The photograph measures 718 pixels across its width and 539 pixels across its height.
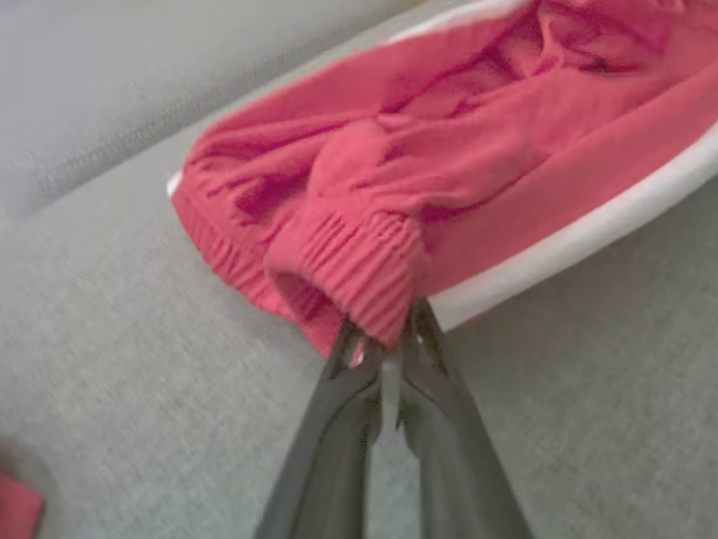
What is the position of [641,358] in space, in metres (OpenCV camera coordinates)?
(0.085, 0.027, 0.138)

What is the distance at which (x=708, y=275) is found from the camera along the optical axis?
0.500 ft

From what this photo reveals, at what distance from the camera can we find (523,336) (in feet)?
0.488

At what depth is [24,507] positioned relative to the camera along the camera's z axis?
13.7 cm

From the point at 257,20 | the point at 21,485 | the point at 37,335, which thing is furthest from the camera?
the point at 257,20

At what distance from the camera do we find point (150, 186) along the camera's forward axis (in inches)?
10.89

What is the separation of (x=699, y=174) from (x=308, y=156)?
129mm

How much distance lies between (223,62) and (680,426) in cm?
54.4

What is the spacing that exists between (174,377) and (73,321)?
0.215ft

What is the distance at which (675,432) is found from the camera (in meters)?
0.123

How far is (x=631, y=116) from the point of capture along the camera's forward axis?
0.146 metres

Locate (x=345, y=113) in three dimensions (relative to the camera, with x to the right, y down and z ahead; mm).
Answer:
(-5, -64, 197)

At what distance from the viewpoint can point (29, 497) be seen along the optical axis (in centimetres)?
14.0

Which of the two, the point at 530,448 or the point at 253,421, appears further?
the point at 253,421

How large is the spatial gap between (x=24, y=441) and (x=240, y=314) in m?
0.080

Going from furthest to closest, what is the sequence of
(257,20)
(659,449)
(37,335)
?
1. (257,20)
2. (37,335)
3. (659,449)

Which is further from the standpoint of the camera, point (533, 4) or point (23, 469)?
point (533, 4)

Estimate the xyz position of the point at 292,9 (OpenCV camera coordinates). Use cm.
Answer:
(-8.1, -32.2, 59.2)

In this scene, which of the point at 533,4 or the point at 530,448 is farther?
the point at 533,4

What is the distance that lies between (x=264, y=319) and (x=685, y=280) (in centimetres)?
14.5

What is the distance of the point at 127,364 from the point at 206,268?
48 mm

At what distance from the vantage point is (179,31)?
58.2cm

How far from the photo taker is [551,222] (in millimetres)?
139
